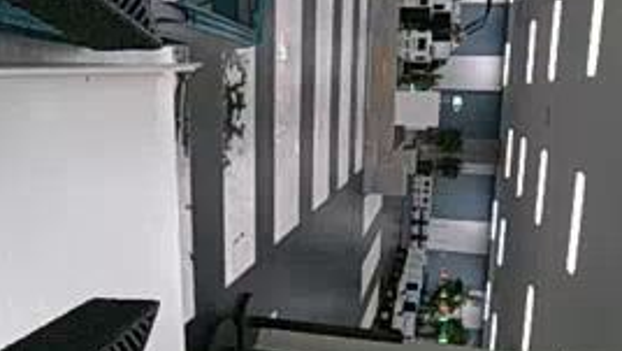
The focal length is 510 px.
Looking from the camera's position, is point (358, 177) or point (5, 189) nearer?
point (5, 189)

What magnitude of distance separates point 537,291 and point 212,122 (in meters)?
7.143

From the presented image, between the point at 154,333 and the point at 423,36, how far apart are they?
8.735 metres

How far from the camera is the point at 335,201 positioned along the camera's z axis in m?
5.044

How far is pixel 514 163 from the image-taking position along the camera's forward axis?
442.99 inches

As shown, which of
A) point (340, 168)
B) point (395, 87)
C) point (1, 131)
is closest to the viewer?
point (1, 131)

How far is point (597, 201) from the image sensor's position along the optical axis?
5186 millimetres

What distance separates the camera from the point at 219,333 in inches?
96.98

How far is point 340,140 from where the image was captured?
5013 mm

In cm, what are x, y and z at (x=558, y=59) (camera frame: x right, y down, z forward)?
(380.7, -179.1, 752.2)

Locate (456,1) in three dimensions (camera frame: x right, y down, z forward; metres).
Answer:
(2.875, -3.448, 9.779)

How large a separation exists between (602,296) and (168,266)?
531.5 cm

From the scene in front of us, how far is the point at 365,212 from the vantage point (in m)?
7.052

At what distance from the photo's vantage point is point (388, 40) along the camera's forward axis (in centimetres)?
732.1

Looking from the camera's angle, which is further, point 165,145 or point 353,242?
point 353,242

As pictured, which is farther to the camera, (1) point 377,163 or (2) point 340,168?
(1) point 377,163

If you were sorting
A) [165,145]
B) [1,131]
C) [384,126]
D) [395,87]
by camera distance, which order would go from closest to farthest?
[1,131] → [165,145] → [384,126] → [395,87]

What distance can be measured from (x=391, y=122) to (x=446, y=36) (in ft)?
9.059

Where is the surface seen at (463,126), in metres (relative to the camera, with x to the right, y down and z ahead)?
(3.999, -1.283, 13.016)

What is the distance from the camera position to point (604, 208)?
494.7 cm

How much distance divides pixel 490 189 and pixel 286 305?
34.005ft

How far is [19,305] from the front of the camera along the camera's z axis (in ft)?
1.287

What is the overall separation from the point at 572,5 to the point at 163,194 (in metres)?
7.741
